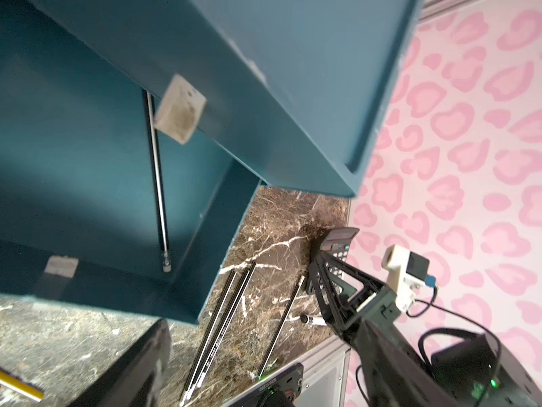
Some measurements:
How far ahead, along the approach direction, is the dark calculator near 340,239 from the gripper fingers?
33.9 centimeters
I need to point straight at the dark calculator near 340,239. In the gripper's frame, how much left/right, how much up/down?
16.4 centimeters right, 19.6 centimeters down
